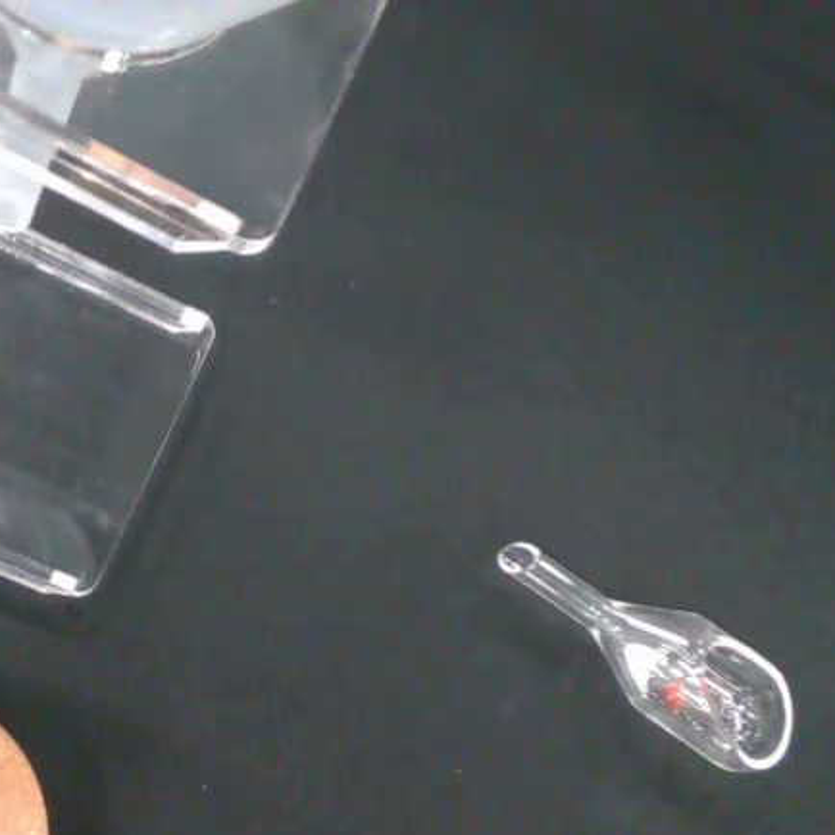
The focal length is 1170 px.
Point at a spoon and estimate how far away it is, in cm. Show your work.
Position in the image: (662, 668)
Edges: (499, 551), (790, 745)
Apparent size = √((790 − 499)² + (745 − 551)²) = 350 px
True size ≈ 11.0 cm
Depth = focal length × true size / apparent size = 1170 × 11.0 / 350 = 36.8 cm
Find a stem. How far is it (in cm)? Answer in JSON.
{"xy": [20, 145], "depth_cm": 17.1}
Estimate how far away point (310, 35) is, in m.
0.189
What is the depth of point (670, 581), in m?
0.397
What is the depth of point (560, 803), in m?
0.358
